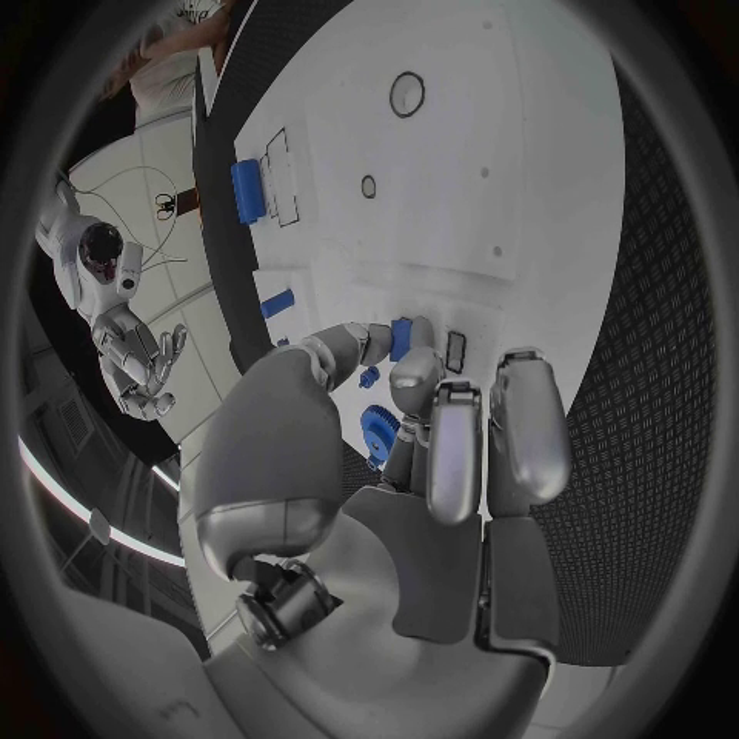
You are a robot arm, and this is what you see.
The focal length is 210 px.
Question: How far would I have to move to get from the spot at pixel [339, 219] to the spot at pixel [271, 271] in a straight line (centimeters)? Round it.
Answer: about 14 centimeters

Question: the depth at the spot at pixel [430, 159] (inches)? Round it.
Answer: about 3 inches

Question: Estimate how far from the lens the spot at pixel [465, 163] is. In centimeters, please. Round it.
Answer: about 7 centimeters

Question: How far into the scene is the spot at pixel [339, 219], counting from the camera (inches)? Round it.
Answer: about 6 inches

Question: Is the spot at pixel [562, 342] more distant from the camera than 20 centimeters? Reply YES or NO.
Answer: NO

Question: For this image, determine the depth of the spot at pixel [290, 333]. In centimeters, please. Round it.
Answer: about 27 centimeters

